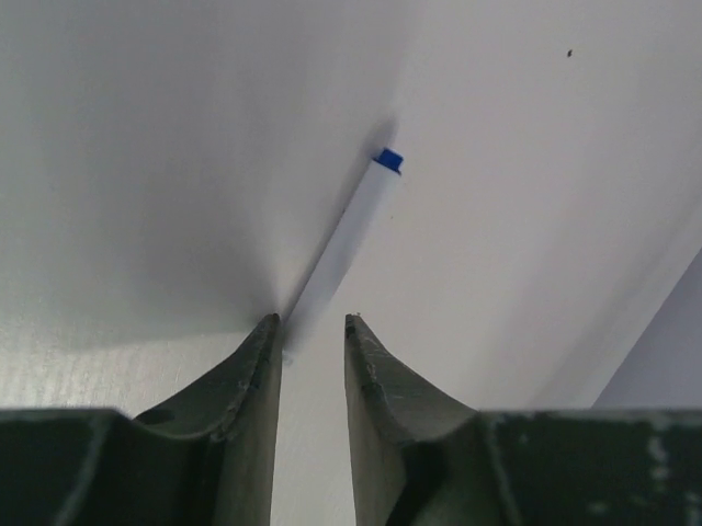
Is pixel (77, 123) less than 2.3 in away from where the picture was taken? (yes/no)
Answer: No.
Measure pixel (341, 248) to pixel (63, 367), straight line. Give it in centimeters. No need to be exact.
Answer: 8 cm.
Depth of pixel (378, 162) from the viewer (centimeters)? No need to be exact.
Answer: 14 cm.
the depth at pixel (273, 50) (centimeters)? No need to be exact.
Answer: 10 cm.
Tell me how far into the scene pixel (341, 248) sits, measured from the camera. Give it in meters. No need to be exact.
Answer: 0.15 m.
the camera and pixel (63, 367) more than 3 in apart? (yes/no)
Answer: Yes.
